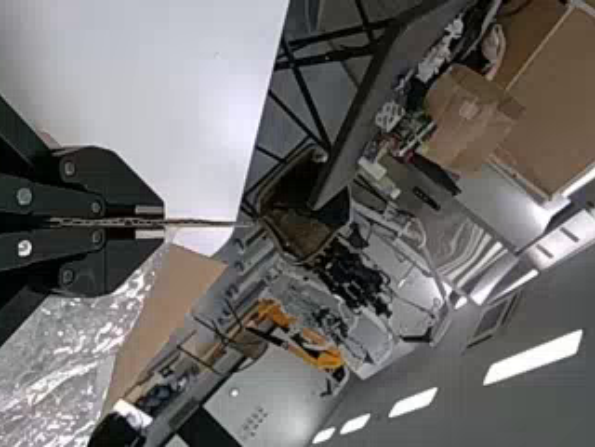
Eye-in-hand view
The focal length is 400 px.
Depth of the point at (62,95) from the viewer? [m] Round it. Return JSON.
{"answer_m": 0.28}

Which one's further back, the point at (478,224) or the point at (222,149)? Return JSON.
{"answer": "point at (478,224)"}

The point at (432,56) is how far from the camera? [m] Round it. Return JSON.
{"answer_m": 1.16}

Looking at this photo, what's the depth of the point at (380,95)? [m] Round it. Return JSON.
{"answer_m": 1.10}

